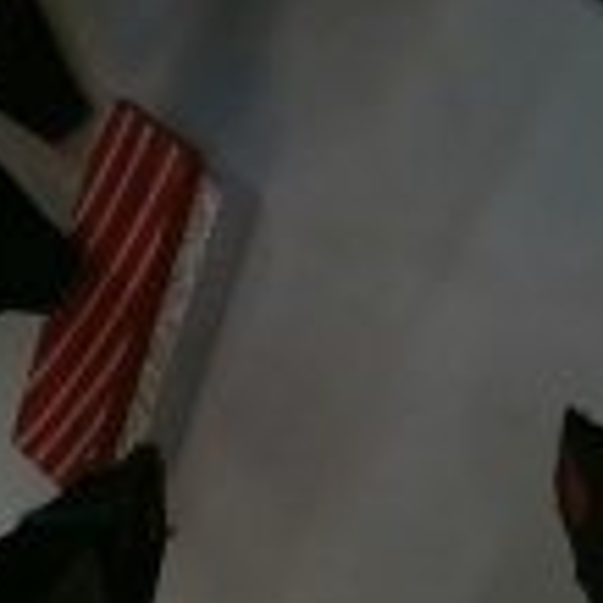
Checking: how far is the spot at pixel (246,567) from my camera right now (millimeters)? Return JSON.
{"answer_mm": 244}
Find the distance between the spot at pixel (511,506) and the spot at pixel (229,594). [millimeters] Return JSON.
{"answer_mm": 85}
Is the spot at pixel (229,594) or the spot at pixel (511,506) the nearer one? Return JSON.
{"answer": "spot at pixel (511,506)"}
